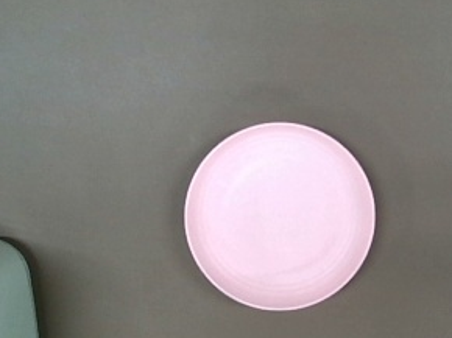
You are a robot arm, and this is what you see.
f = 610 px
(1) Let's figure out how wide the pink plate is. Use metres.
Solution: 0.200 m.
(2) Give the depth of the pink plate relative to the camera. Use metres.
Solution: 0.652 m.
